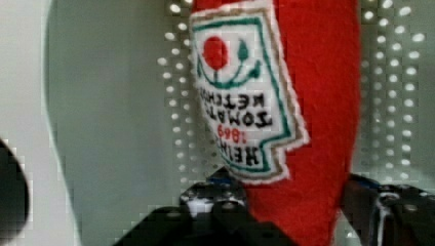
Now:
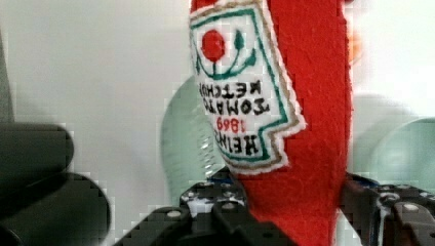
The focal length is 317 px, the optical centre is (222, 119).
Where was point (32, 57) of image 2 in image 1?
out of view
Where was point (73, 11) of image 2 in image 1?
out of view
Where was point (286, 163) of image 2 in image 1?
moved
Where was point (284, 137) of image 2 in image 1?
moved
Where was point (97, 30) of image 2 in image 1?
out of view
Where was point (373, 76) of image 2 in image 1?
out of view
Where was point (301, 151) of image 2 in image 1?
moved
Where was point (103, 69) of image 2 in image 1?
out of view
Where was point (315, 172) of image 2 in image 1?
moved
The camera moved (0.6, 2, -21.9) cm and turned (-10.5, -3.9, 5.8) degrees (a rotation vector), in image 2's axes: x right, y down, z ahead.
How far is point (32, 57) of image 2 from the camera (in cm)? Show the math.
Match in image 1: out of view, so can't triangulate
Depth by eye ≈ 36.0 cm
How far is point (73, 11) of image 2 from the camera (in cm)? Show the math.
Match in image 1: out of view, so can't triangulate
Depth by eye ≈ 35.9 cm
